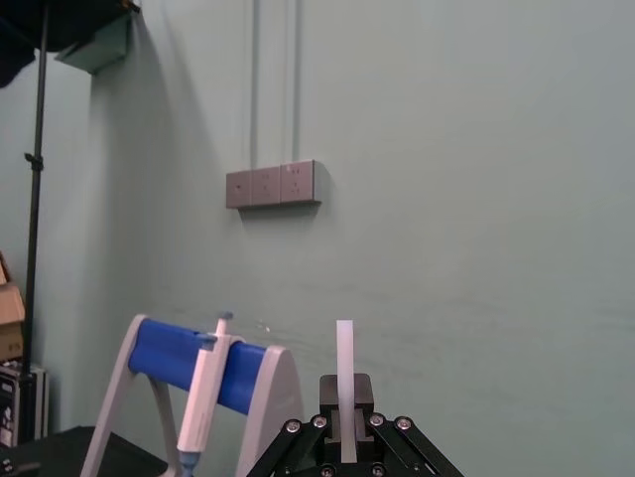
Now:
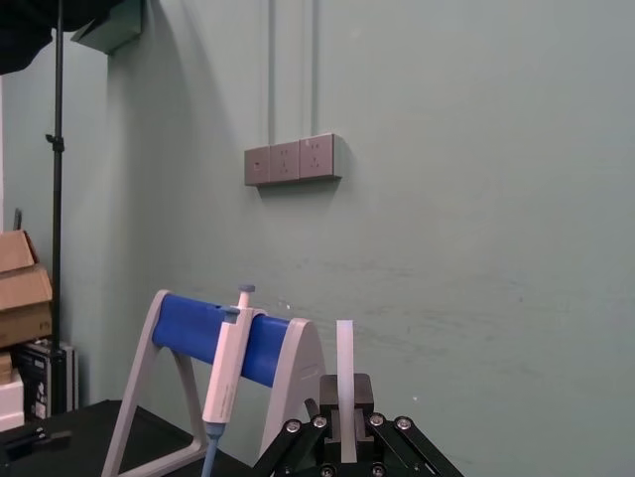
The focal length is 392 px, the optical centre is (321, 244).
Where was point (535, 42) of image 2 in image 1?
[503, 80]
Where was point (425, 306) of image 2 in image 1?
[402, 330]
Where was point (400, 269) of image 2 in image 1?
[378, 293]
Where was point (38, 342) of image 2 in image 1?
[6, 364]
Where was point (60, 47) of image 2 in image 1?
[43, 65]
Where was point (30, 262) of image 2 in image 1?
[2, 281]
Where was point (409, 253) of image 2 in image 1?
[386, 278]
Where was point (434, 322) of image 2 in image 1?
[410, 346]
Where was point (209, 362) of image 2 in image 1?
[186, 389]
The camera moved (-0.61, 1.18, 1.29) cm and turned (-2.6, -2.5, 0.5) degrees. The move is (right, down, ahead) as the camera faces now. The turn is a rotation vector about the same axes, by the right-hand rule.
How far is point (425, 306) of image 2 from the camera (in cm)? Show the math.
In image 1: (402, 330)
Lens distortion: small
With the camera's turn undone = (402, 330) rotated by (2.6, 2.5, -0.5) degrees = (420, 312)
Parallax in y = 312 - 306 = 6 px, too small to triangulate
Depth ~ 72.5 cm
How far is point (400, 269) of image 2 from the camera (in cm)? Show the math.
In image 1: (378, 293)
Lens distortion: small
With the camera's turn undone = (378, 293) rotated by (2.6, 2.5, -0.5) degrees = (396, 275)
Parallax in y = 275 - 269 = 6 px, too small to triangulate
Depth ~ 75.3 cm
